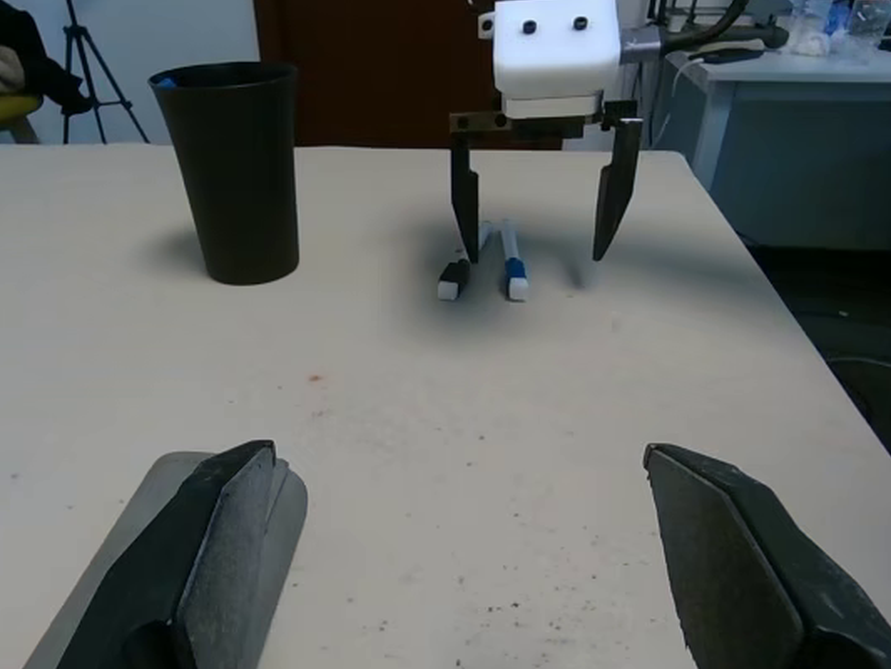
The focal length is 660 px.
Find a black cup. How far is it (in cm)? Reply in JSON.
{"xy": [228, 111], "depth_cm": 33.3}
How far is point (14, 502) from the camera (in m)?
0.252
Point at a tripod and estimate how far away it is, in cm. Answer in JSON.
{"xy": [81, 39], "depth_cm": 190.7}
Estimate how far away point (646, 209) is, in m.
0.483
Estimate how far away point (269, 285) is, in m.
0.401
